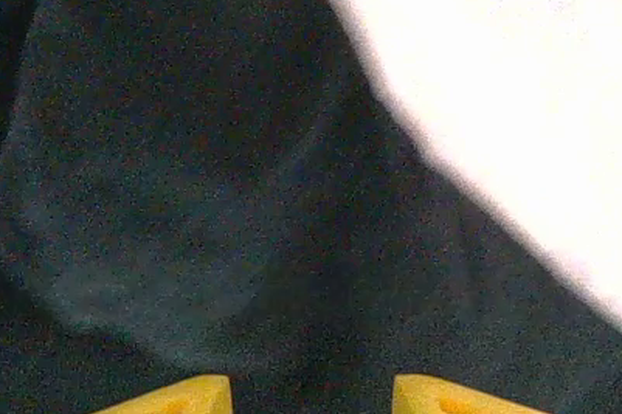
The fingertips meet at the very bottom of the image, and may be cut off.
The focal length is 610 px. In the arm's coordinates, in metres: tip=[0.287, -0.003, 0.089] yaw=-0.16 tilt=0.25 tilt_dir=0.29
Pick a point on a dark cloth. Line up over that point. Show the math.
Dark cloth: pixel (177, 160)
Where the gripper would land: (250, 229)
Offset right in the image ≈ -0.016 m
Offset up in the image ≈ 0.020 m
Image right, in the arm's axes = (cos(yaw), sin(yaw)) = (cos(-0.16), sin(-0.16)) = (0.987, -0.159)
Image up, in the arm's axes = (-sin(yaw), cos(yaw)) = (0.159, 0.987)
Move = offset right × image right + offset up × image up = -0.016 × (0.987, -0.159) + 0.020 × (0.159, 0.987) = (-0.013, 0.022) m
New position = tip + move = (0.287, -0.003) + (-0.013, 0.022) = (0.274, 0.019) m
Distance to move = √((-0.013)² + 0.022²) = 0.026 m
Lined up already (within 0.02 m)? 0.026 ≥ 0.02, so no
